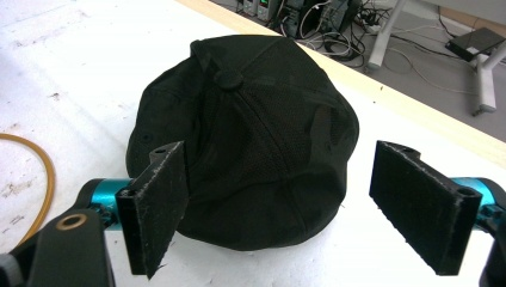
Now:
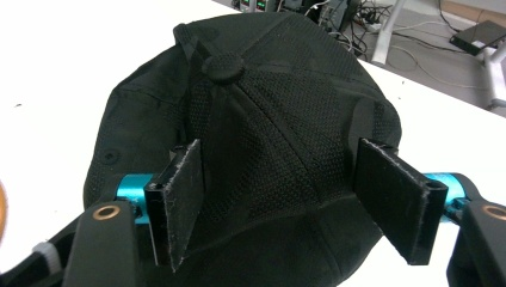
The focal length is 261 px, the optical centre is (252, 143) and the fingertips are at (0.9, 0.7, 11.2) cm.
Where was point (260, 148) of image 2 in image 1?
[250, 135]
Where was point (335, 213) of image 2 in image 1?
[304, 186]
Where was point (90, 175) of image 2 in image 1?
[132, 150]
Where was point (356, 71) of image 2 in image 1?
[322, 84]
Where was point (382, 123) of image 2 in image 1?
[337, 123]
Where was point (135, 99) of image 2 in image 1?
[162, 97]
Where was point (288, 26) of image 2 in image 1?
[276, 49]
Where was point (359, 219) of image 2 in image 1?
[321, 191]
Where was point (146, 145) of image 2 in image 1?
[170, 130]
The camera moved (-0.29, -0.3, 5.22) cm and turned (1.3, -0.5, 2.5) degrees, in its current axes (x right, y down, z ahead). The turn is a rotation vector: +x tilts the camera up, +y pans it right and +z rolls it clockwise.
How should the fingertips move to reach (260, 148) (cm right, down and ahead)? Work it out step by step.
Same point in image 1: (250, 135)
Lens distortion: small
Corrected for the turn = (250, 135) rotated by (-1.3, 0.5, -2.5) degrees = (252, 141)
Shift in x = 252 - 260 = -8 px, too small to triangulate
Depth by eye: about 9.7 cm
Right of the camera = (x - centre x) * depth / focal length = (260 - 252) * 9.7 / 261 = 0.3 cm
Down from the camera = (y - centre y) * depth / focal length = (148 - 143) * 9.7 / 261 = 0.2 cm
Offset = (right, down, depth) - fingertips = (0.3, 0.2, 9.7) - (0.9, 0.7, 11.2) = (-0.6, -0.5, -1.5) cm
Between the fingers? yes
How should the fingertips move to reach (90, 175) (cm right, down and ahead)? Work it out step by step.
Same point in image 1: (132, 150)
Lens distortion: small
Corrected for the turn = (132, 150) rotated by (-1.3, 0.5, -2.5) degrees = (135, 161)
Shift in x = 135 - 90 = 45 px
Pixels from centre = 135 - 252 = -117 px
Depth = (focal length * move right - pixels from centre * move ahead) / shift = (261 * (-0.29) - (-117) * 5.22) / 45 = (-75.69 - (-610.74)) / 45 = 535.05 / 45 = 11.9 cm
Right of the camera = (x - centre x) * depth / focal length = (90 - 252) * 11.9 / 261 = -7.4 cm
Down from the camera = (y - centre y) * depth / focal length = (175 - 143) * 11.9 / 261 = 1.5 cm
Offset = (right, down, depth) - fingertips = (-7.4, 1.5, 11.9) - (0.9, 0.7, 11.2) = (-8.3, 0.8, 0.7) cm
Between the fingers? no
